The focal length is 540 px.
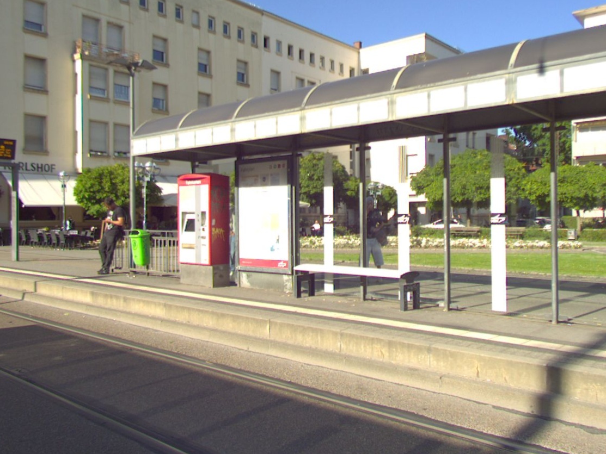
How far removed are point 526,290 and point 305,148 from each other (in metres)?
4.57

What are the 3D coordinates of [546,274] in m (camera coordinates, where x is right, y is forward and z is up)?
(5.90, 13.25, -1.11)

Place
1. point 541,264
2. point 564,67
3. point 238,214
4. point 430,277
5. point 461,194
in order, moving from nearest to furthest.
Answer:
point 564,67 → point 238,214 → point 430,277 → point 541,264 → point 461,194

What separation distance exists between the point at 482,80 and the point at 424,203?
47113 millimetres

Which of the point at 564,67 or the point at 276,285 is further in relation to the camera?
the point at 276,285

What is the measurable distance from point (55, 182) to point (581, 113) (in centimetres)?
3061

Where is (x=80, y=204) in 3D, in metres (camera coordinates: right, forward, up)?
(-11.58, 28.08, 1.16)

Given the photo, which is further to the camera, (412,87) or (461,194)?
(461,194)

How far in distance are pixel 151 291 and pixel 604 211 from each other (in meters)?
38.5

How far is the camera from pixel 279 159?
878cm

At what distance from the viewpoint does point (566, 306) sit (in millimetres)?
7532

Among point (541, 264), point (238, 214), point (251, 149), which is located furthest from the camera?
point (541, 264)

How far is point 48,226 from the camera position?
31.6 meters

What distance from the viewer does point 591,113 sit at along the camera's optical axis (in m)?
5.89

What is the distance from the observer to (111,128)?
33.9m

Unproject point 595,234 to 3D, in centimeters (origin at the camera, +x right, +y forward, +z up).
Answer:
(1691, 3159, -38)

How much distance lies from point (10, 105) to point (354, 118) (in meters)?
29.7

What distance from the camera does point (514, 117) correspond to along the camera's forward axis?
6431 millimetres

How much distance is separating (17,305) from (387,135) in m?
6.83

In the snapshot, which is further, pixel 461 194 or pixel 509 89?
pixel 461 194

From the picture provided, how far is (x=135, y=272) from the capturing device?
11.9 meters

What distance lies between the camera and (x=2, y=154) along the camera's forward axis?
1559cm

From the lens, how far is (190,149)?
861 cm
